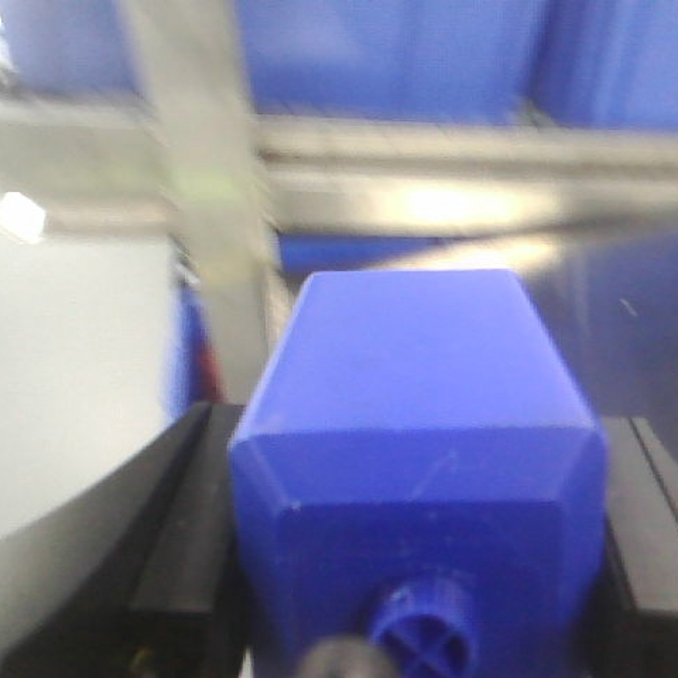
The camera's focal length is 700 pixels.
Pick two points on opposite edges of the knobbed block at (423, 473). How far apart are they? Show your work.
Real size ~ 4.1 cm
Endpoints: (230, 473), (605, 473)
Apparent size = 605 - 230 = 375 px
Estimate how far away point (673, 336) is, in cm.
48.2
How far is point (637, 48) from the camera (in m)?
0.622
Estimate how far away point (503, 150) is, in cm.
61.4
